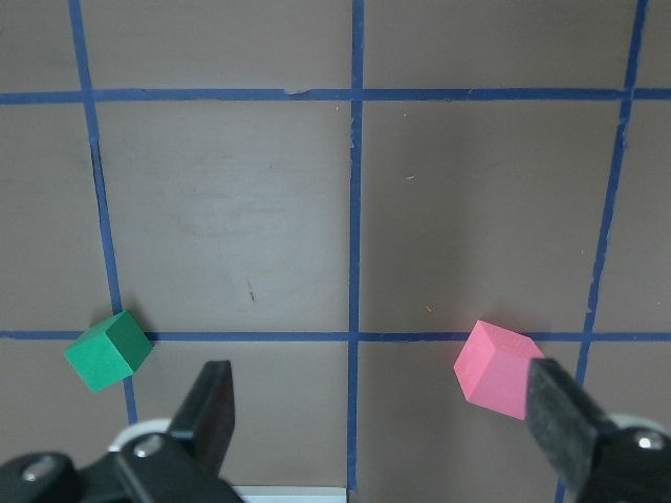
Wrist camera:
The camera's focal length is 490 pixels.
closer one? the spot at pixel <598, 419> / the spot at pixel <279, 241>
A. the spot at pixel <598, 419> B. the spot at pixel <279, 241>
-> A
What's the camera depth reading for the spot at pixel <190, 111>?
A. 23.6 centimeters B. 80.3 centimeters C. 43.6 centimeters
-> C
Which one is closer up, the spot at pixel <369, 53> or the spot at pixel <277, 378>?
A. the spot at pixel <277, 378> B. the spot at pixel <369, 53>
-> B
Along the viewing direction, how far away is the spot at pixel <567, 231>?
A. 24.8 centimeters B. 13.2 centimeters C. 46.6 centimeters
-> C
